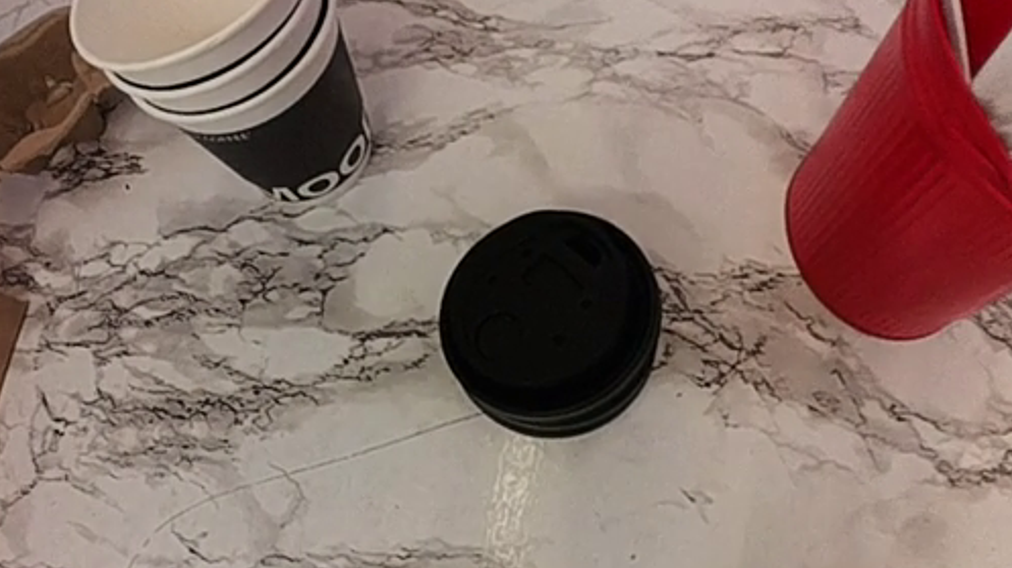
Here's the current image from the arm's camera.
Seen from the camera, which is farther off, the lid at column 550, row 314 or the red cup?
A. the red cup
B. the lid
B. the lid

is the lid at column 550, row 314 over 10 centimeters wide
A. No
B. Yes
A. No

